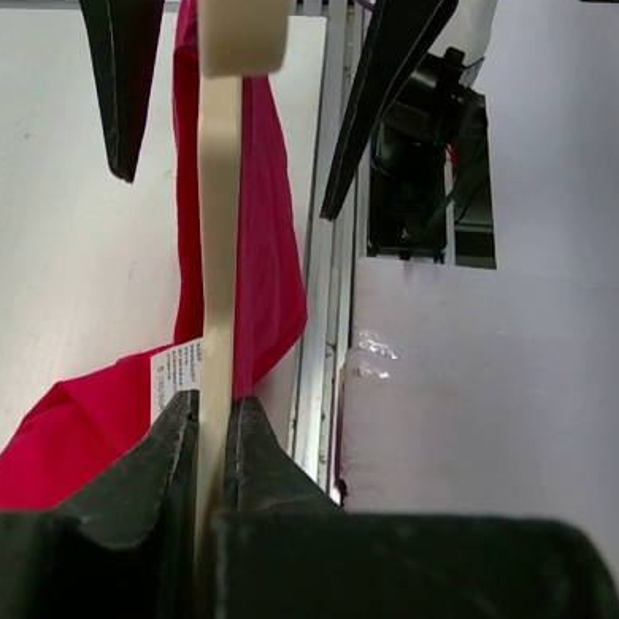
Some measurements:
<question>sideways move needed to align with the red cloth @ (91, 419)?
A. left: 11.2 cm
B. right: 11.2 cm</question>
<answer>A</answer>
<question>Estimate the camera's range to the red cloth @ (91, 419).
A. 81.2 cm
B. 47.6 cm</question>
<answer>B</answer>
